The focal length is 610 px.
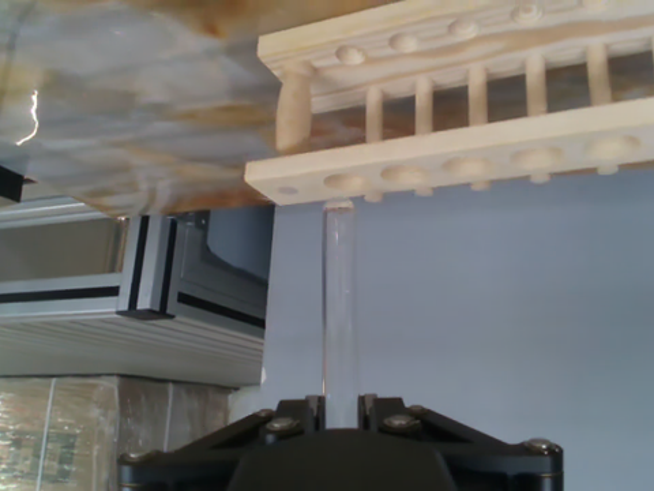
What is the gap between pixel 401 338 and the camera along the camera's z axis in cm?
64.9

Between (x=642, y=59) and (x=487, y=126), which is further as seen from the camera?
(x=642, y=59)

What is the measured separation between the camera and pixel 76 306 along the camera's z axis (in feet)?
2.382

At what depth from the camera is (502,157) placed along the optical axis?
256mm

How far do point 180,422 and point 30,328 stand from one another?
3.354ft

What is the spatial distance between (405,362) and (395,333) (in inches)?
1.25

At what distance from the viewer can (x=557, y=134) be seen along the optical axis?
0.774ft

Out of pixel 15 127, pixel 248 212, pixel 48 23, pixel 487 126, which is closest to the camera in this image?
pixel 487 126

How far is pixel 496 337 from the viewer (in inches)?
24.20

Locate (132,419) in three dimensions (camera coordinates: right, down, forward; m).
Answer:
(-0.504, 0.451, 1.634)

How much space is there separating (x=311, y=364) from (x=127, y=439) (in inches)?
44.10

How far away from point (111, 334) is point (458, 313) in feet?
1.671

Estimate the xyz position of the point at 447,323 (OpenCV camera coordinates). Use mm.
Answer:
(126, 82, 636)

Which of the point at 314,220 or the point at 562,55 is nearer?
the point at 562,55

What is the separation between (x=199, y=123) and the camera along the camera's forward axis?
0.422 m

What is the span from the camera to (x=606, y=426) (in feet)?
1.833

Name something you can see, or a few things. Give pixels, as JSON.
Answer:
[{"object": "test tube", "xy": [338, 300]}]

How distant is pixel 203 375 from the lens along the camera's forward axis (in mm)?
1560
